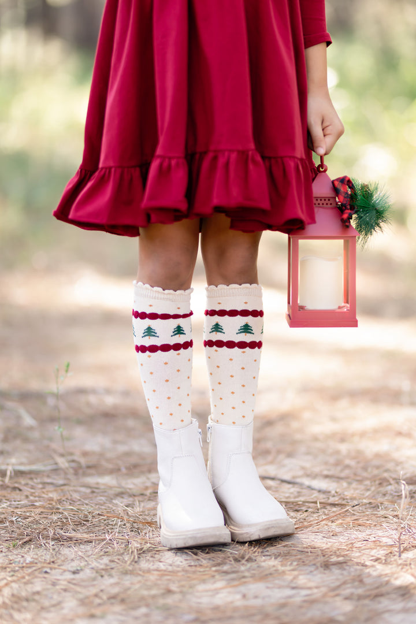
The scene depth at the white ankle boot at (186, 491) is 95.0 cm.
The camera sees the pine sprig at a depth of 97.6 cm.
The z-distance from the camera to the red lantern at (322, 264) is 102.3 cm.
The scene depth at the knee high sock at (164, 353) is 95.4 cm.
The camera sees the white candle in lantern at (320, 282) at a depth of 102.2 cm.
The camera is separated from pixel (158, 181) by 87.4 cm.
The scene depth at pixel (226, 67) is 89.7 cm.
